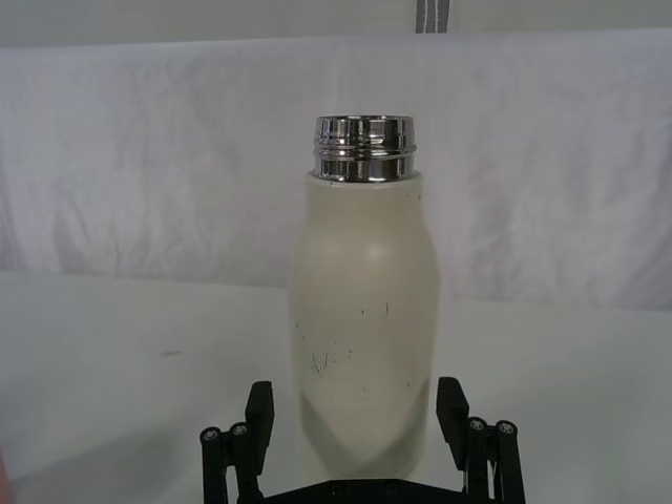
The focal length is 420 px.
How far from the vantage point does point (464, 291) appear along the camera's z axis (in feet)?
1.89

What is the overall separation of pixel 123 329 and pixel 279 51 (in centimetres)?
37.5

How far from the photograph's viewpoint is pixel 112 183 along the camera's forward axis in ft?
1.98

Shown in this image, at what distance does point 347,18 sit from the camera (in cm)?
70.5

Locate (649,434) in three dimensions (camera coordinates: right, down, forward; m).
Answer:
(0.227, 0.129, 0.301)

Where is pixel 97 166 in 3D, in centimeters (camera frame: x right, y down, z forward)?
(-35.4, -13.5, 59.9)

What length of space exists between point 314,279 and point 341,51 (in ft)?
1.40

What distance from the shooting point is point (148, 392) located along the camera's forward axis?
13.87 inches

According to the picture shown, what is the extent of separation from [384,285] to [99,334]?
0.41 metres

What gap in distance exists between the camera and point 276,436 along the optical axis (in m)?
0.30

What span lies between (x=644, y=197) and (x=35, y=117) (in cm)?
82.3

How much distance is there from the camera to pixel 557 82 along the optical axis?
47.4 centimetres

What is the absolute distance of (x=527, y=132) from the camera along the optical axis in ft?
1.63

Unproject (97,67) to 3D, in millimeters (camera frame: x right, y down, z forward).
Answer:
(-327, -257, 551)

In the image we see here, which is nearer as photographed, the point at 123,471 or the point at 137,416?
the point at 123,471

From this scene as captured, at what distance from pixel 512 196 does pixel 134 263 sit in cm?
56.0

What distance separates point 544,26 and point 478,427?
0.72m

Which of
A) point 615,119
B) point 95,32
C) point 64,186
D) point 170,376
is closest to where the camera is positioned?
point 170,376

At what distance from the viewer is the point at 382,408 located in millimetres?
166

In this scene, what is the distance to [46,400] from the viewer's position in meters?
0.34

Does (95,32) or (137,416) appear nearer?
(137,416)

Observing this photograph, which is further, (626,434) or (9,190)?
(9,190)

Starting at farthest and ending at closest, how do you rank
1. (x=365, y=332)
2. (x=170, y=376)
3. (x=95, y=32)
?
(x=95, y=32)
(x=170, y=376)
(x=365, y=332)
